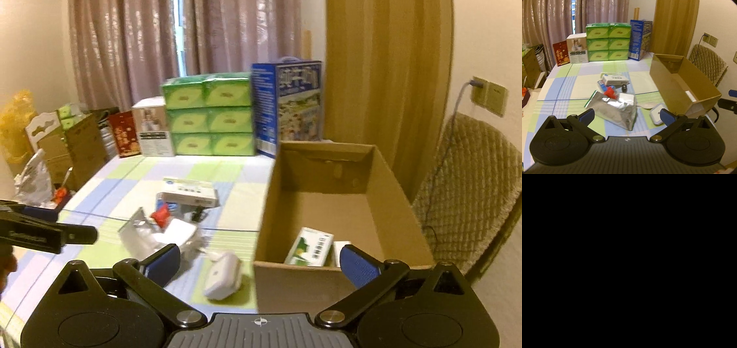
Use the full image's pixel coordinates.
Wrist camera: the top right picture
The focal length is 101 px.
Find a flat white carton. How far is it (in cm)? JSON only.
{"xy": [614, 79], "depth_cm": 42.4}
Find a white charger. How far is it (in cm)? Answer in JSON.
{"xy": [656, 113], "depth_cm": 33.3}
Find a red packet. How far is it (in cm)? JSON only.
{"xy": [610, 94], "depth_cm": 38.1}
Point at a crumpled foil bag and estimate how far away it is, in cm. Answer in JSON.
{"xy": [614, 111], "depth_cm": 31.3}
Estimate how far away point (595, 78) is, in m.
0.503
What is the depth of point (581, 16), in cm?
102.5
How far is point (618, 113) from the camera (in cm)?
31.0
